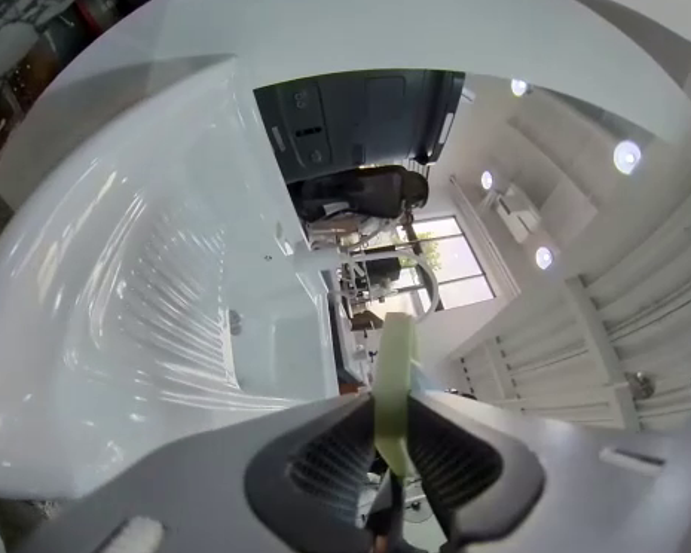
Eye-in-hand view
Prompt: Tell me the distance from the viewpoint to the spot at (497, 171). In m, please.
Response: 4.855m

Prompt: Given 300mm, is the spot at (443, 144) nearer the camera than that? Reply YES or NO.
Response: NO

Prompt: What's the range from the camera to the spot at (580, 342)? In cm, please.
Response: 142.8cm

